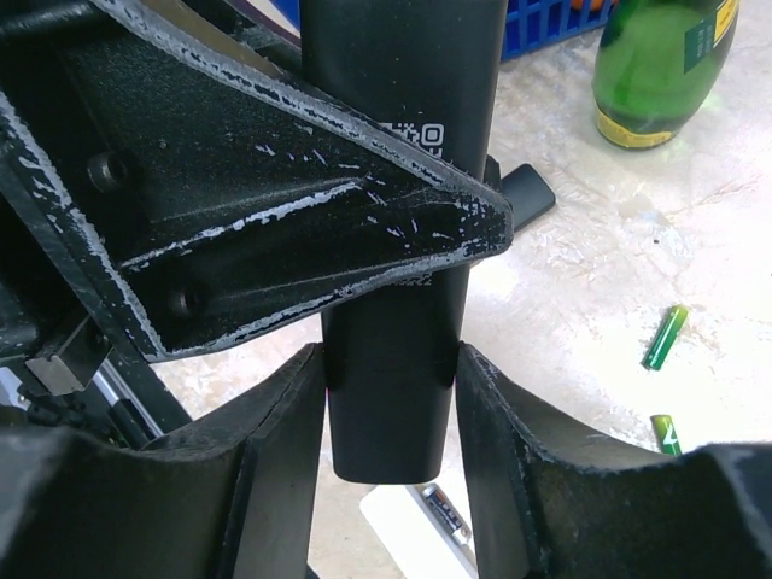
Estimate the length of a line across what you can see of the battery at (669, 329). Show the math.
Actual size ≈ 4.5 cm
Edges: (649, 368), (682, 305)
Apparent size = sqrt((682 - 649)^2 + (368 - 305)^2) = 71 px
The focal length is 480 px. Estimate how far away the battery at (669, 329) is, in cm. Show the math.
Distance from the camera = focal length * actual size / apparent size = 480 * 4.5 / 71 = 30.4 cm
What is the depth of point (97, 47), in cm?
7.6
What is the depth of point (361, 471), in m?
0.160
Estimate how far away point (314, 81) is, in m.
0.094
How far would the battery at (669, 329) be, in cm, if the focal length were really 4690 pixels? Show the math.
Distance from the camera = focal length * actual size / apparent size = 4690 * 4.5 / 71 = 297.3 cm
